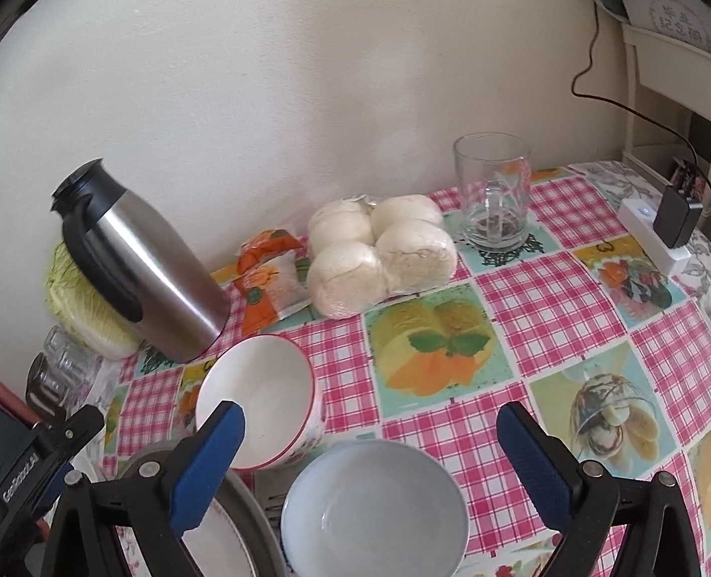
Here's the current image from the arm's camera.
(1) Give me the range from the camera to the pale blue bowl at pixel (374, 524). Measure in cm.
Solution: 15.8
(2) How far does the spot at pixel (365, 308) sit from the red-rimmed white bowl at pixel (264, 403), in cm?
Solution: 13.6
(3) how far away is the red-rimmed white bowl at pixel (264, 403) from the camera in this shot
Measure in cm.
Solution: 26.6
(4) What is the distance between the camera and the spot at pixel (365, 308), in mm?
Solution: 306
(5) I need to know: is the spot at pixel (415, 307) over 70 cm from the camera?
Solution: Nope.
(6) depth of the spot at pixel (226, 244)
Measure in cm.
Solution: 48.2
